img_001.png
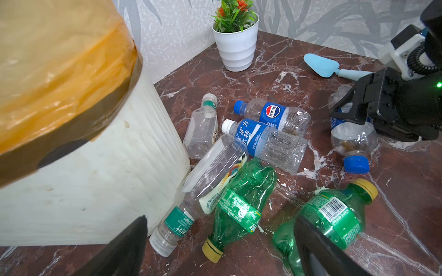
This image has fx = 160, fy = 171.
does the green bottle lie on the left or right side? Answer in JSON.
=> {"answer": "right"}
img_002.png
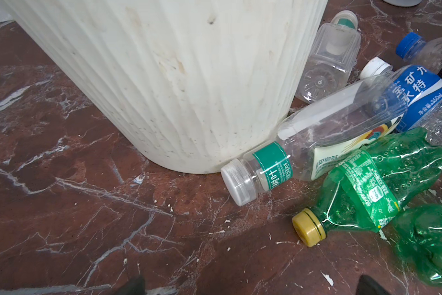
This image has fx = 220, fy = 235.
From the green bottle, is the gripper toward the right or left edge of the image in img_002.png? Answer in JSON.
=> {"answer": "left"}
